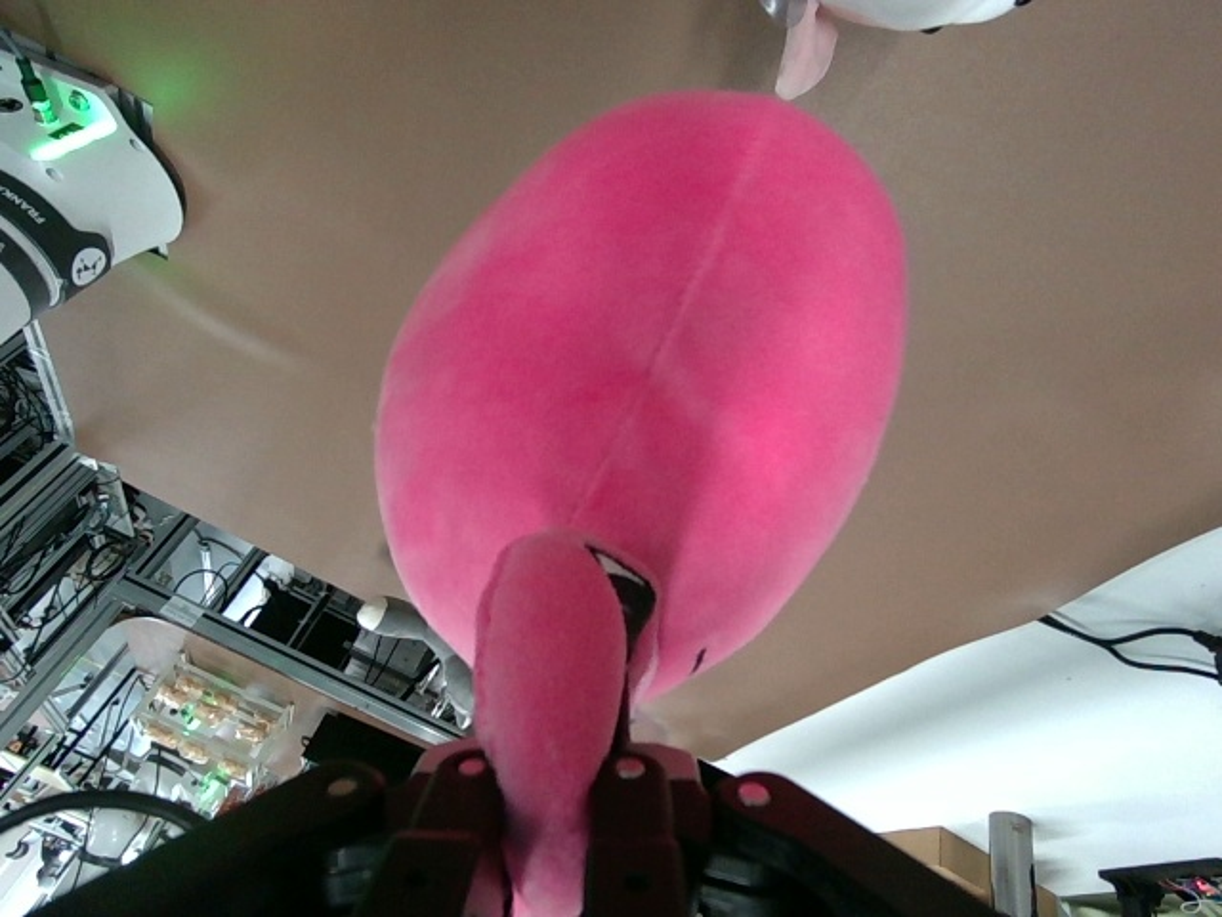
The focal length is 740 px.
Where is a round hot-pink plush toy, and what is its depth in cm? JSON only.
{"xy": [642, 371], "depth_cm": 18.0}
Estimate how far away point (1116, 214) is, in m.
0.473
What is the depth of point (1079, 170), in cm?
46.1
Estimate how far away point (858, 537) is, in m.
0.778
